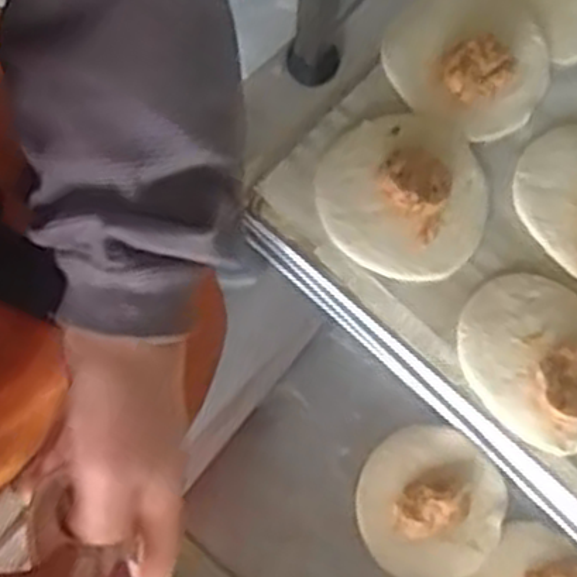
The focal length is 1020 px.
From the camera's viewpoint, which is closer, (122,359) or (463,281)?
(122,359)

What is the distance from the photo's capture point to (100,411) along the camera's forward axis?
0.408 m

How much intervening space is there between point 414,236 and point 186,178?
0.236m

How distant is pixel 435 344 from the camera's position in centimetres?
60.0

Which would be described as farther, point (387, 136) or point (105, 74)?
point (387, 136)

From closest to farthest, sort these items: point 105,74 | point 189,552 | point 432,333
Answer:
point 105,74
point 432,333
point 189,552

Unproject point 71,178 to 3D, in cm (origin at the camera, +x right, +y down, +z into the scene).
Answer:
(-8.6, -4.3, 40.0)

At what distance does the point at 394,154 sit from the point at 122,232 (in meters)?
0.258

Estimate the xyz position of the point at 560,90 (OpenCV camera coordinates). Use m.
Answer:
(0.165, -0.120, 0.614)

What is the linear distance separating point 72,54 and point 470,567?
0.414 meters

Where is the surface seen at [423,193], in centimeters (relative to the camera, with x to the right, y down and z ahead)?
(7.9, -5.5, 59.1)

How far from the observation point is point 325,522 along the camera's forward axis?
654 millimetres

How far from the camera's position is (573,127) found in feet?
2.009

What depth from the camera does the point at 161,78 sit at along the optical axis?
0.381 metres

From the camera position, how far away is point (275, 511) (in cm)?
65.8

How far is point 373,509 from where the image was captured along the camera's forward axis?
646 mm

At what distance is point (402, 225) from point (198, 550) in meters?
0.245

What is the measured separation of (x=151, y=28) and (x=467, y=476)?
14.39 inches

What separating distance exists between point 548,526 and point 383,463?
108 mm

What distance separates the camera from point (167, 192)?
395 mm

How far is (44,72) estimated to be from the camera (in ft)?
1.254

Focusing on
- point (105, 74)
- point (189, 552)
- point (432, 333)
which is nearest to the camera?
point (105, 74)

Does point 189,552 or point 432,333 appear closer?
point 432,333
